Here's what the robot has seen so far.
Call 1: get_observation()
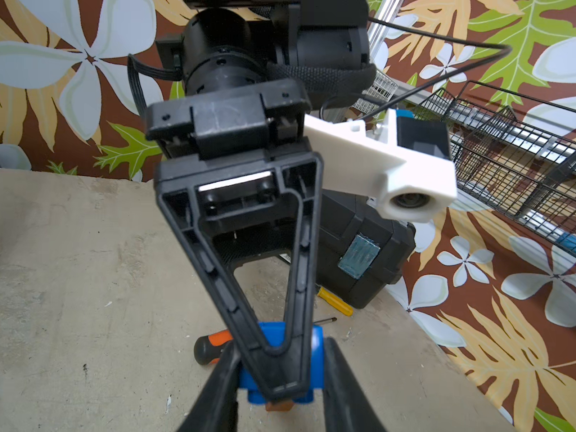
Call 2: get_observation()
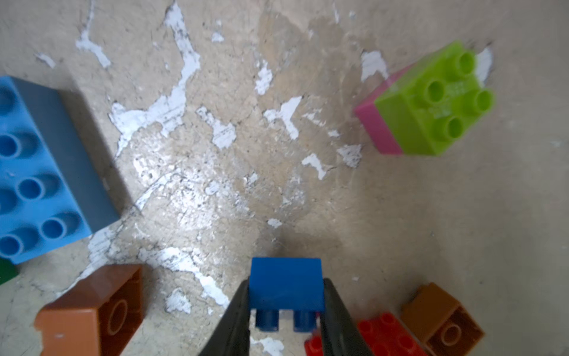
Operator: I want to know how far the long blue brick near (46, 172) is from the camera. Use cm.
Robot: 8.0cm.
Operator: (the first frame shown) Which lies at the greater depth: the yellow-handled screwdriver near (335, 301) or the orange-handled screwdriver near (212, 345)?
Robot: The yellow-handled screwdriver.
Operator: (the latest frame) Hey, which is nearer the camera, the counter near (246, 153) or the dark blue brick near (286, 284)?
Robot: The dark blue brick.
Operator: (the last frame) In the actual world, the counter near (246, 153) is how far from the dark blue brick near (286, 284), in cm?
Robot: 6.3cm.
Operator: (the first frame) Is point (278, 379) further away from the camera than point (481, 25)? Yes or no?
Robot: No.
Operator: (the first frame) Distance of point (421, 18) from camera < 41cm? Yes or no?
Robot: No.
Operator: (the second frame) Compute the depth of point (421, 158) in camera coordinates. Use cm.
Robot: 12.7cm.
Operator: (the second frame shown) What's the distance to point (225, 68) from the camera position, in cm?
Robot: 10.3cm.
